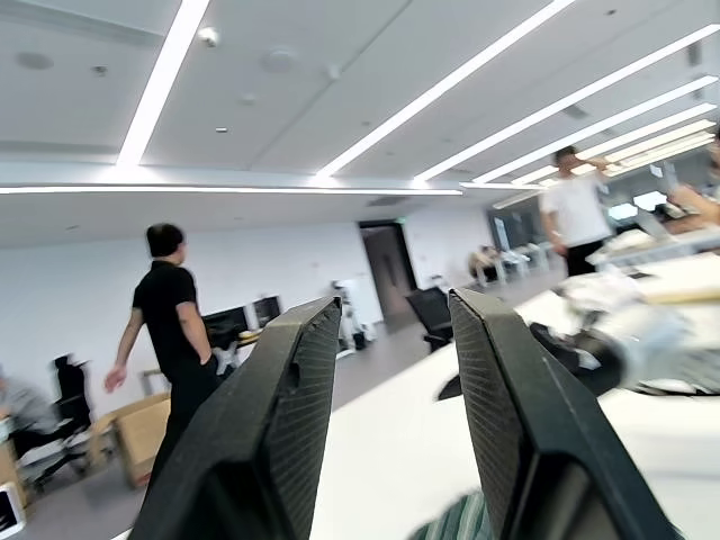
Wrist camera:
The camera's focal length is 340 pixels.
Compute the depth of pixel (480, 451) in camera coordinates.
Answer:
~7 cm.
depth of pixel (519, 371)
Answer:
~6 cm.
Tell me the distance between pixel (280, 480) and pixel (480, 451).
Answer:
~4 cm.
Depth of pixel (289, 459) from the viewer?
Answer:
~6 cm.
